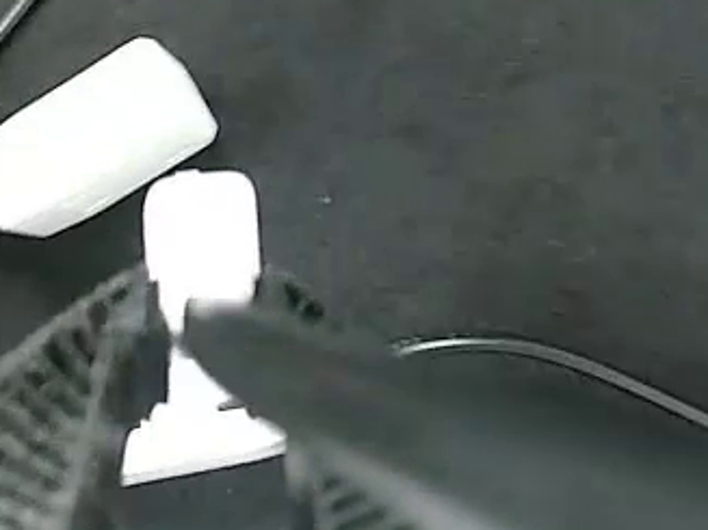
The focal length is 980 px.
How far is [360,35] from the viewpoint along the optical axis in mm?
223

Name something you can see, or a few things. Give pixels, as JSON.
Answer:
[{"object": "black cable", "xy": [568, 362]}]

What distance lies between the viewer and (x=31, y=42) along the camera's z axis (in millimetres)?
224

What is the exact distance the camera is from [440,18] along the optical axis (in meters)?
0.223

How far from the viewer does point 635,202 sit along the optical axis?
8.52 inches

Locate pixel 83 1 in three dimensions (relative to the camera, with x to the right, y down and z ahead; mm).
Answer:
(-64, -63, 225)

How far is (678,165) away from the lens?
21.7cm

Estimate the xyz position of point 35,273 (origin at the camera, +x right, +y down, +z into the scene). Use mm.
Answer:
(-71, 2, 215)

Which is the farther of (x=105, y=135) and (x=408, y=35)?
(x=408, y=35)

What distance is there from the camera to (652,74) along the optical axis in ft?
0.724

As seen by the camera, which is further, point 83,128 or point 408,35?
point 408,35

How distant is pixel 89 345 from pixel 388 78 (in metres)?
0.126

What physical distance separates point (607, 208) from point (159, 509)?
0.114 m

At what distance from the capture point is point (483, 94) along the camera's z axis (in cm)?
22.0

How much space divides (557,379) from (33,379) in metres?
0.131

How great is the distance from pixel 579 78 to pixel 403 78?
0.126 feet

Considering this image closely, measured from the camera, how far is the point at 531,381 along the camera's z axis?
0.693 feet
